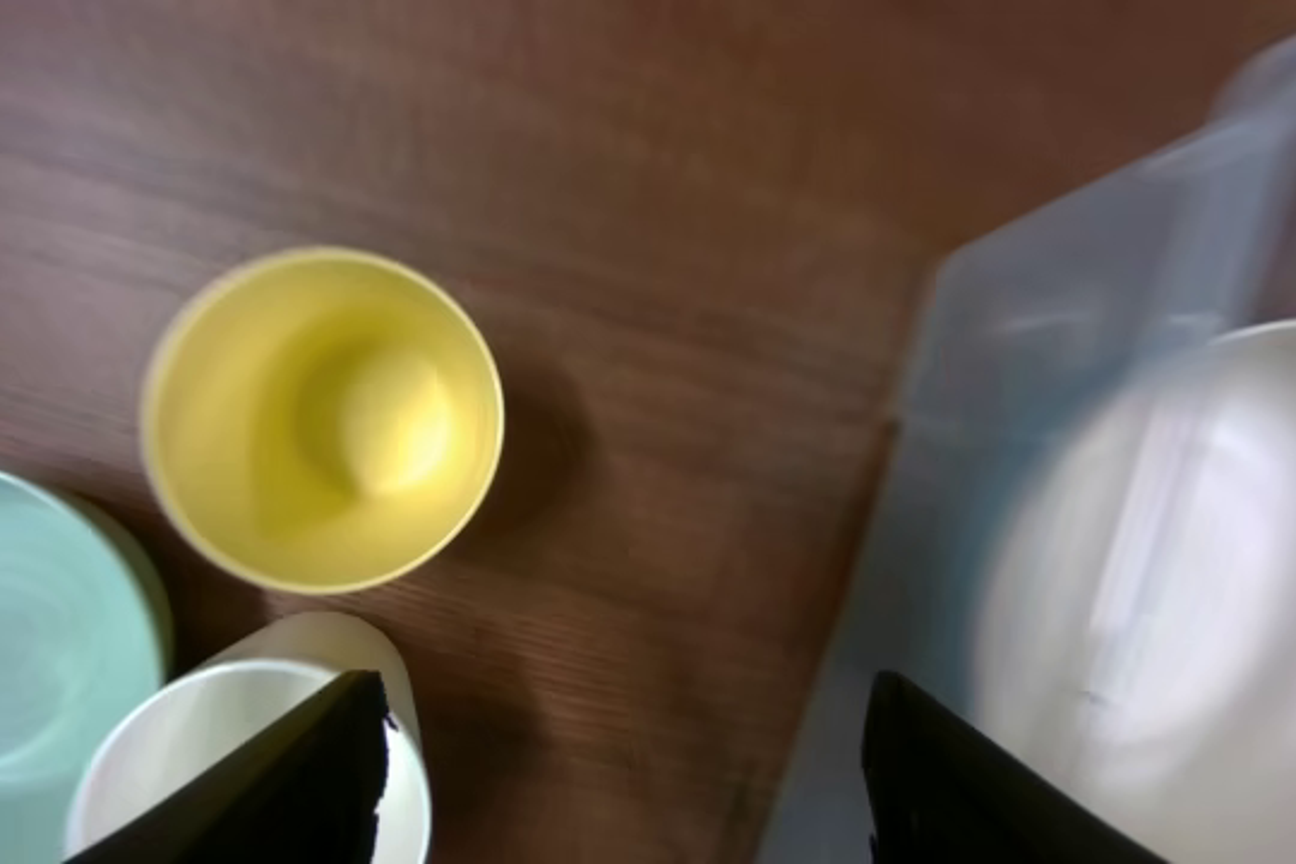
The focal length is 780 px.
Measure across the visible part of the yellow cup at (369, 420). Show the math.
Real size ≈ 7.7 cm
Opposite edges: (142, 420), (502, 420)
Size in the image = 502 - 142 = 360 px
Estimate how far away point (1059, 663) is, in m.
0.157
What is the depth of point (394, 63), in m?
0.250
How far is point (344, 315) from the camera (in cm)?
22.1
